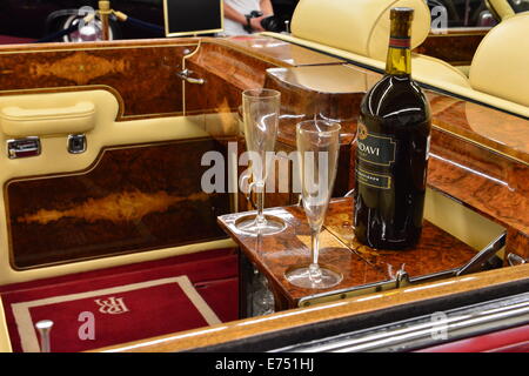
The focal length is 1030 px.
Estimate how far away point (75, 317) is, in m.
2.269
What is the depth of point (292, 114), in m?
1.740
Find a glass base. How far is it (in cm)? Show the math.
Location: (313, 277)
Edge pixels: (285, 275), (342, 279)
Apparent size = sqrt((342 - 285)^2 + (279 - 275)^2) = 57 px
Actual size ≈ 7.2 cm
Distance = focal length * actual size / apparent size = 1030 * 7.2 / 57 = 130.1 cm
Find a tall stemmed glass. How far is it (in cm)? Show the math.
Location: (316, 195)
Edge pixels: (314, 288), (319, 120)
Apparent size = sqrt((319 - 314)^2 + (288 - 120)^2) = 168 px
Actual size ≈ 20.8 cm
Distance = focal length * actual size / apparent size = 1030 * 20.8 / 168 = 127.5 cm
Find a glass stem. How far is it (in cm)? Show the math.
Location: (315, 255)
Edge pixels: (313, 228), (315, 282)
Apparent size = sqrt((315 - 313)^2 + (282 - 228)^2) = 54 px
Actual size ≈ 6.8 cm
Distance = focal length * actual size / apparent size = 1030 * 6.8 / 54 = 129.7 cm
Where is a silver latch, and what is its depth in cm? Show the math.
Location: (24, 147)
Edge pixels: (7, 150), (39, 145)
Apparent size = sqrt((39 - 7)^2 + (150 - 145)^2) = 32 px
Actual size ≈ 7.1 cm
Distance = focal length * actual size / apparent size = 1030 * 7.1 / 32 = 228.5 cm
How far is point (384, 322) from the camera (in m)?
1.028
